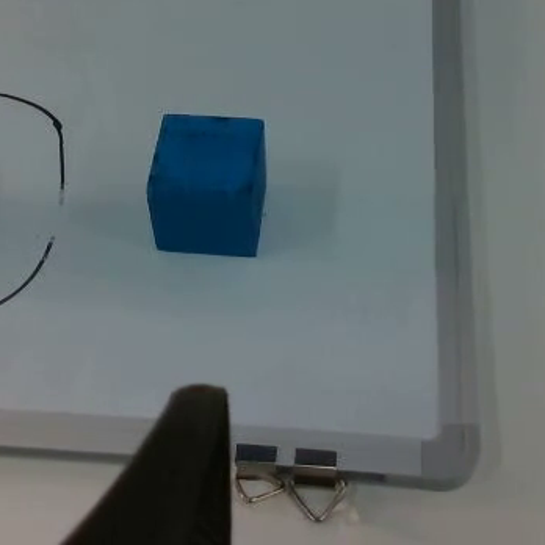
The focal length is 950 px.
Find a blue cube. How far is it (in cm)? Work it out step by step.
Pixel: (205, 185)
Opposite edges: (203, 252), (210, 116)
Size in the image = sqrt((210 - 203)**2 + (252 - 116)**2) = 136 px
True size ~ 6.7 cm
Depth = focal length * true size / size in the image = 950 * 6.7 / 136 = 46.8 cm
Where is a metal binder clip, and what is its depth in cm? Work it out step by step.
Pixel: (256, 459)
Opposite edges: (250, 444), (262, 501)
Size in the image = sqrt((262 - 250)**2 + (501 - 444)**2) = 58 px
True size ~ 2.3 cm
Depth = focal length * true size / size in the image = 950 * 2.3 / 58 = 37.7 cm
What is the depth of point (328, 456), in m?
0.398
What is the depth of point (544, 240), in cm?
47.5
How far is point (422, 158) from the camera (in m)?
0.508
